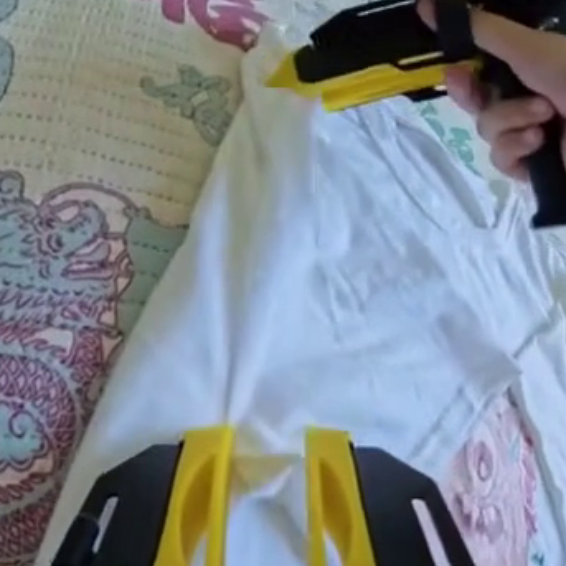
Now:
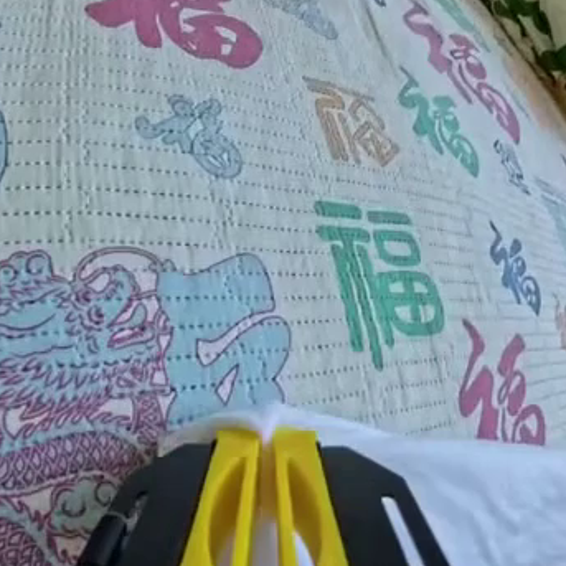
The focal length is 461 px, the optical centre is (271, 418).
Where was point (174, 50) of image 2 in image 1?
[194, 28]
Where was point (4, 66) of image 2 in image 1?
[27, 11]
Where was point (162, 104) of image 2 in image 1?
[171, 71]
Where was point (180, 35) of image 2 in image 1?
[204, 18]
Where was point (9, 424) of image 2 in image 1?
out of view
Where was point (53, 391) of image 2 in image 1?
out of view
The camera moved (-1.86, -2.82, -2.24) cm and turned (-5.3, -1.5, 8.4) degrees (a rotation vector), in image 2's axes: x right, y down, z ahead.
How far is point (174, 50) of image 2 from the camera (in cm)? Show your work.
Match in image 1: (194, 28)
Lens distortion: too large to triangulate
Depth: about 22.7 cm
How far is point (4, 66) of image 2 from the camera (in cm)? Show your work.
Match in image 1: (27, 11)
Lens distortion: too large to triangulate
Depth: about 17.3 cm
